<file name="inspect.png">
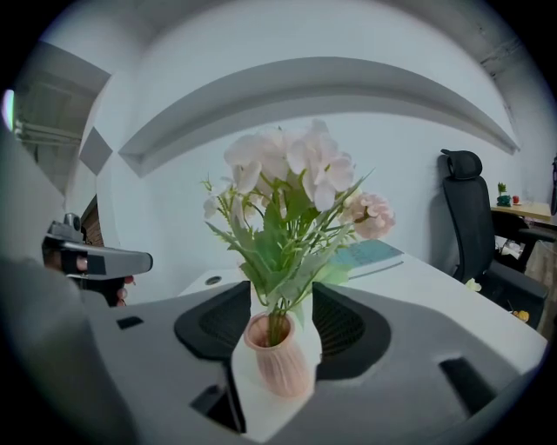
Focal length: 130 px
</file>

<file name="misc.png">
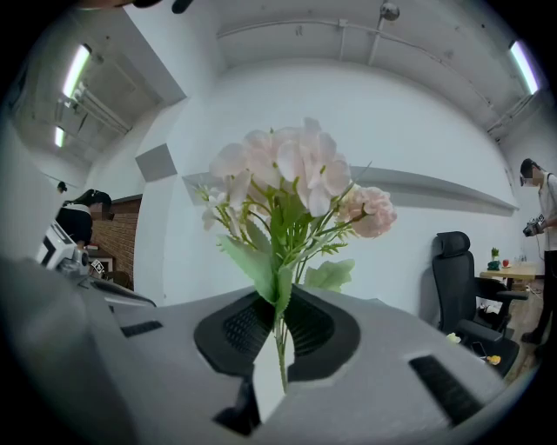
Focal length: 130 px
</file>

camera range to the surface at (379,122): 63.5 cm
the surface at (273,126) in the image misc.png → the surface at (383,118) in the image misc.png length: 78.2 cm
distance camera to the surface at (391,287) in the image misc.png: 58.5 cm
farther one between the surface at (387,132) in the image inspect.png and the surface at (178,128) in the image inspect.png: the surface at (178,128) in the image inspect.png
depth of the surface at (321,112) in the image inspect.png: 44.6 cm
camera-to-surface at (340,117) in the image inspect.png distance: 43.9 cm
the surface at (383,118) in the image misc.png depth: 63.9 cm
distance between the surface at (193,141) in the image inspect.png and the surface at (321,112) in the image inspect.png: 59.4 cm
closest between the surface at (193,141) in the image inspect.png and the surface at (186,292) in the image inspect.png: the surface at (186,292) in the image inspect.png
